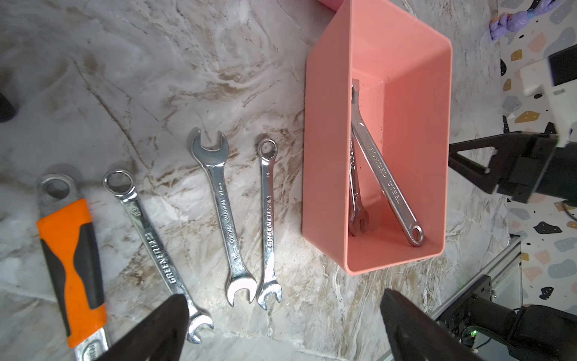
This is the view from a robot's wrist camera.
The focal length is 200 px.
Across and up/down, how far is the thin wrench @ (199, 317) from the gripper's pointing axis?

Left 0.084 m, down 0.106 m.

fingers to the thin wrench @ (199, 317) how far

Around 0.148 m.

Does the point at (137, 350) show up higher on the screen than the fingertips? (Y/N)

N.

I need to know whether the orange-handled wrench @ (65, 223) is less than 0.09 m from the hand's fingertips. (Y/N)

N.

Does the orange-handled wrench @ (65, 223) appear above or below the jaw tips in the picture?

Above.

